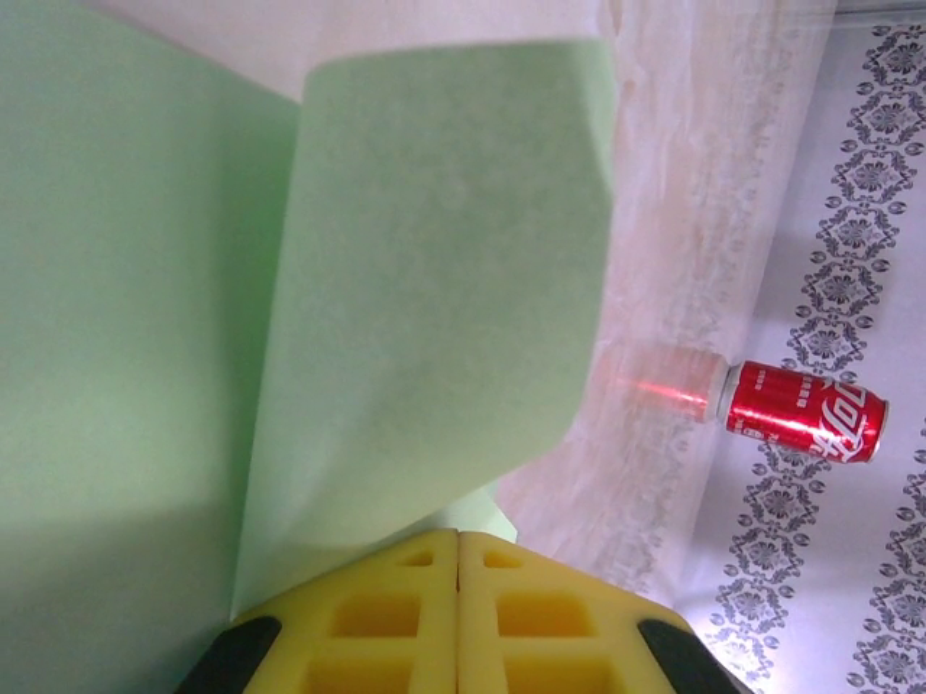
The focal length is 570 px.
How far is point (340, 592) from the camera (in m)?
0.071
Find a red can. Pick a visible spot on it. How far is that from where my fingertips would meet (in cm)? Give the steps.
Where the fingertips would meet: pixel (458, 559), depth ≈ 9.4 cm
Red can: pixel (828, 418), depth ≈ 45.2 cm
Ahead = object depth - fingertip depth = 45.2 - 9.4 = 35.8 cm
Right of the fingertips ≈ 30.0 cm
Down from the fingertips ≈ 1.9 cm
Total distance = √(ahead² + right² + down²) = √(35.8² + 30.0² + 1.9²) = 46.7 cm
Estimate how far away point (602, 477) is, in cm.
19.7
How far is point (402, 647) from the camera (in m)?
0.059
